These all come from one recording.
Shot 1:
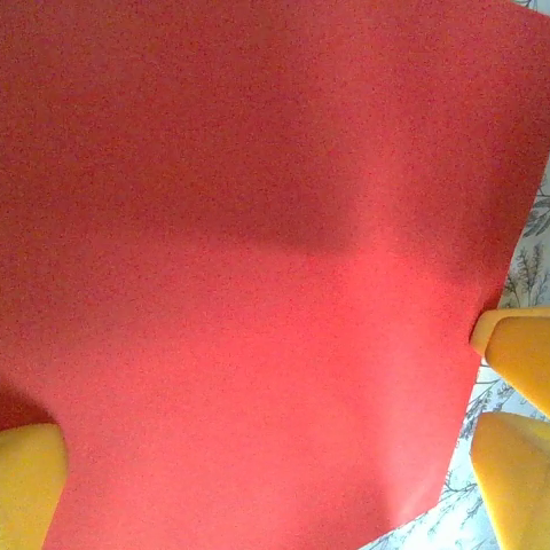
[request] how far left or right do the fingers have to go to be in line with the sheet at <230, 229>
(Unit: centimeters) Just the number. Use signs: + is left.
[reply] +0.8
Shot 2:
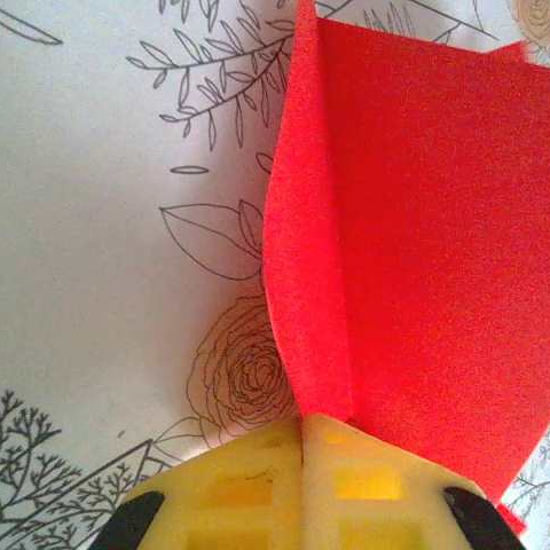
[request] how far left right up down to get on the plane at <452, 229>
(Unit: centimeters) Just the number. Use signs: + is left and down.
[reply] -3.1, -4.0
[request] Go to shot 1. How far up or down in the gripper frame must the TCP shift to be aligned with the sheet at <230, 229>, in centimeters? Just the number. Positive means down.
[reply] -3.8
